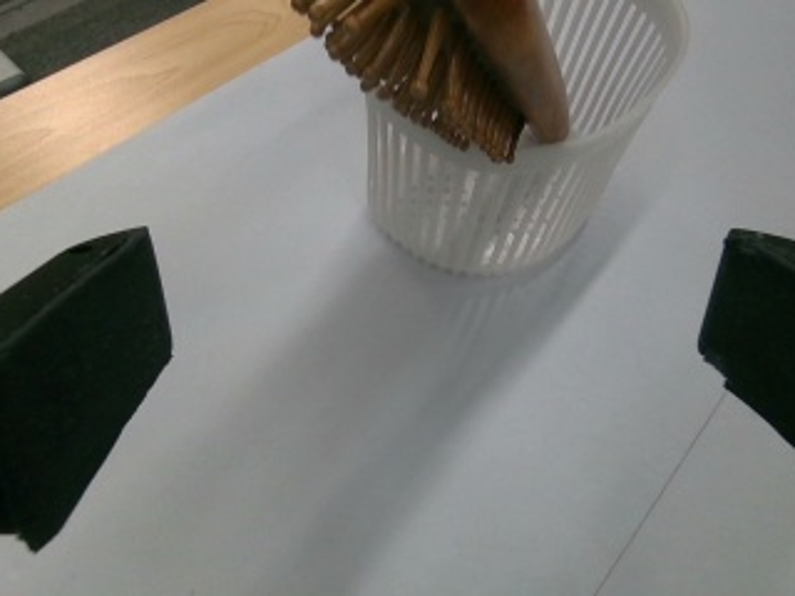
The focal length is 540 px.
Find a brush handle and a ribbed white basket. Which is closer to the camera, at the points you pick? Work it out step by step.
Brush handle: pixel (525, 38), depth: about 11.8 cm
Ribbed white basket: pixel (485, 217), depth: about 21.0 cm
Depths: 11.8 < 21.0
Closer: brush handle
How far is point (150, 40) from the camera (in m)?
0.347
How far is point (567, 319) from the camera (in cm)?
24.9
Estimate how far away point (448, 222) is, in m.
0.220
